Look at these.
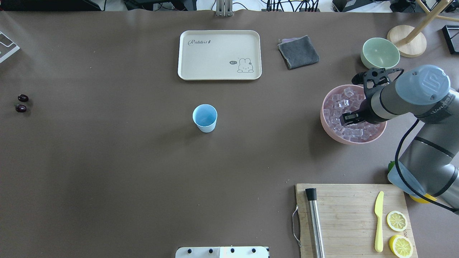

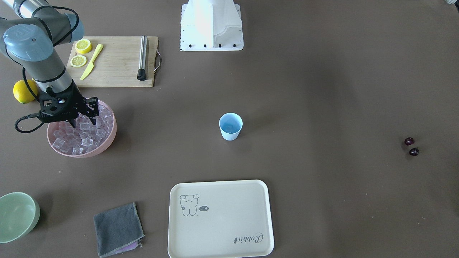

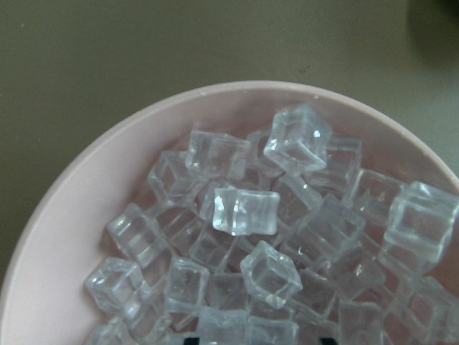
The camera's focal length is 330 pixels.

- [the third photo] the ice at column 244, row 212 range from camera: 16.1 centimeters
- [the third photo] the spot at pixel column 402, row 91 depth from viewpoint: 24.5 centimeters
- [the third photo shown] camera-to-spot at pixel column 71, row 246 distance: 14.8 centimeters
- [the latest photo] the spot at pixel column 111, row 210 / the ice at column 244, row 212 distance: 6.7 centimeters
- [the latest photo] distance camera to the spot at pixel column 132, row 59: 23.6 centimeters
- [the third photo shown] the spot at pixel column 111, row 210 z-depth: 16.6 centimeters
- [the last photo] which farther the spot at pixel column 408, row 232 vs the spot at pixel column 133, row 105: The spot at pixel column 133, row 105
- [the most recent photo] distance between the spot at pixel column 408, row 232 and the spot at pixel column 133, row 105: 18.4 centimeters
